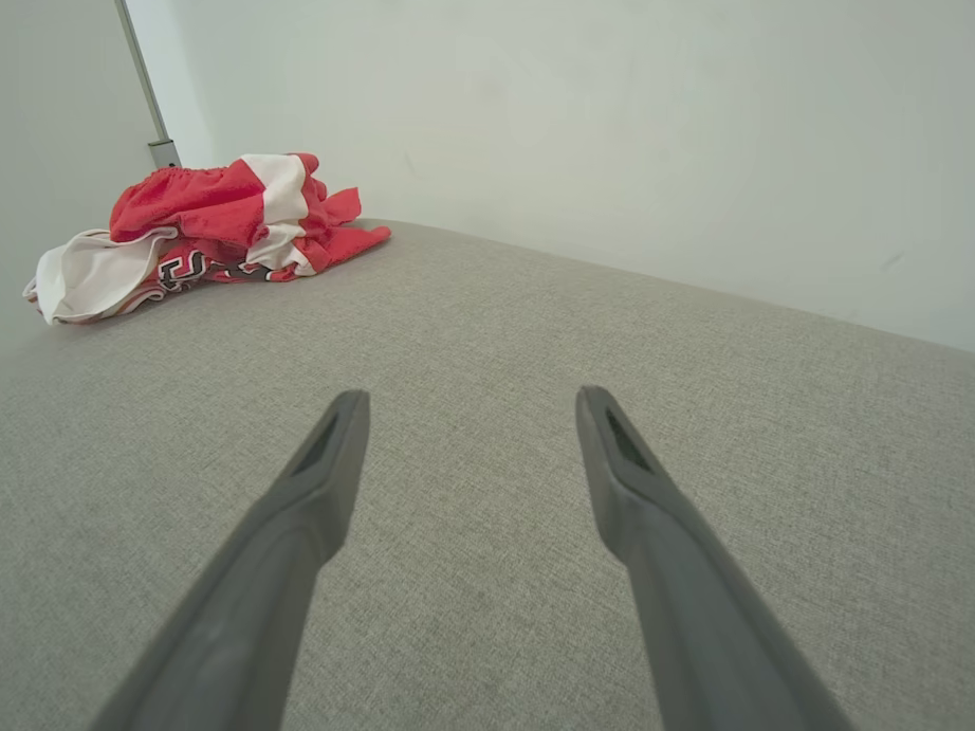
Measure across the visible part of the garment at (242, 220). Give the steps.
Real span ≈ 30.2 cm
Opposite edges: (38, 263), (357, 196)
Apparent span = √((357 − 38)² + (263 − 196)²) = 326 px
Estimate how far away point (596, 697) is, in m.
0.163
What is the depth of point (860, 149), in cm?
43.8
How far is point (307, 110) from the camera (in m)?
0.823
